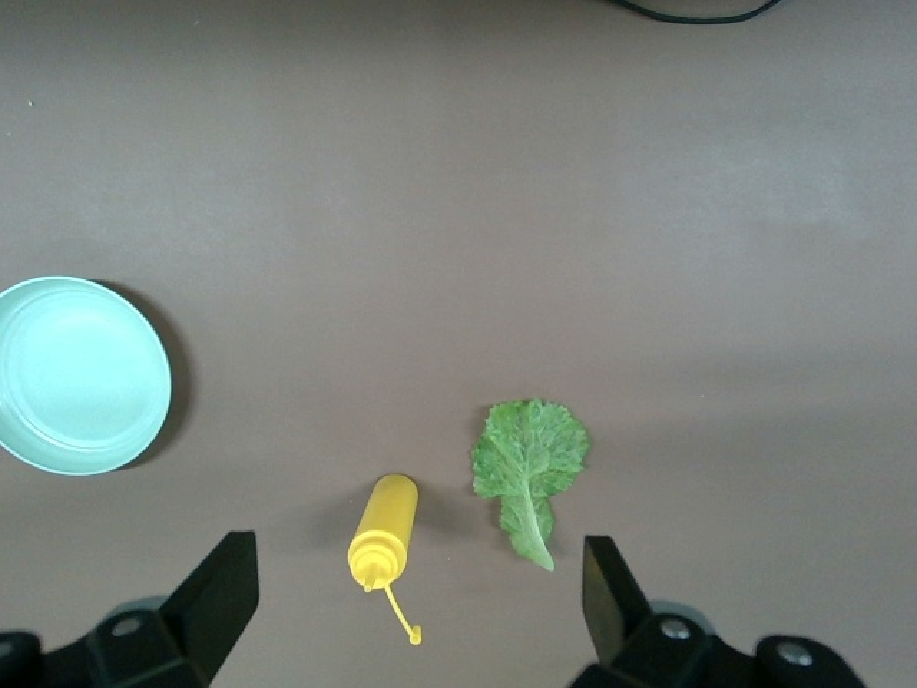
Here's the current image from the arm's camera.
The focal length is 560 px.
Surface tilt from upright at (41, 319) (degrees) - 84°
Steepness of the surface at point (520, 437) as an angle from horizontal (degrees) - 11°
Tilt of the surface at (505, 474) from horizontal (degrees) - 16°
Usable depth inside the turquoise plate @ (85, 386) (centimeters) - 1.7 cm
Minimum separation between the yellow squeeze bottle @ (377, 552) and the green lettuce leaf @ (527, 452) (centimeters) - 5.7 cm
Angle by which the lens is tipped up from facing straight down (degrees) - 8°
